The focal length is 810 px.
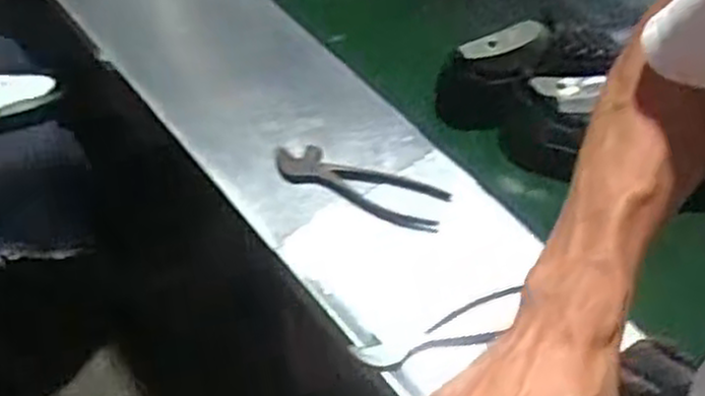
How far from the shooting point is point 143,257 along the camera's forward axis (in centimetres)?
131.4

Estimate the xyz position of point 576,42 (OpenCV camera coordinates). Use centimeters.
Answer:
(26.2, -18.2, 93.4)

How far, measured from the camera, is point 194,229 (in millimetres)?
1344

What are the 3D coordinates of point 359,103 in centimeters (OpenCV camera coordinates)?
(0.8, -11.3, 95.9)

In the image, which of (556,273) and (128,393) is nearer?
(556,273)

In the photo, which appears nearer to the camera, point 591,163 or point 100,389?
point 591,163

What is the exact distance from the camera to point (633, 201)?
444 mm

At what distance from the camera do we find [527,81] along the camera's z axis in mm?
901

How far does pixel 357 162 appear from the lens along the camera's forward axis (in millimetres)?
903

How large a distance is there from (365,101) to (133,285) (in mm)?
589

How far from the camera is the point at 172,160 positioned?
4.330 feet

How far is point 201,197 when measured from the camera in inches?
53.03

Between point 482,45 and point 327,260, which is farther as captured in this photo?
point 482,45

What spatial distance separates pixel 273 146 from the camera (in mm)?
910

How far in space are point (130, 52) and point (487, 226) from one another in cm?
54.8

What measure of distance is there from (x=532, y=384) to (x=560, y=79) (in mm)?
562

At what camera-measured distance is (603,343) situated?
41.5 centimetres

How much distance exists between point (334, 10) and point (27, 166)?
1.753 feet

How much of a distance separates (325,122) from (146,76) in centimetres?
26.7

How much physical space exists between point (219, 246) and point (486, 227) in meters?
0.645

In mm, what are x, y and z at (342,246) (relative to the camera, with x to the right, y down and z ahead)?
(-10, 50, 844)

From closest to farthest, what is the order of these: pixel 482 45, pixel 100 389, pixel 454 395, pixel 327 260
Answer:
pixel 454 395
pixel 327 260
pixel 482 45
pixel 100 389

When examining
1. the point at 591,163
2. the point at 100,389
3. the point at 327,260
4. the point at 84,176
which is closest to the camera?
the point at 591,163
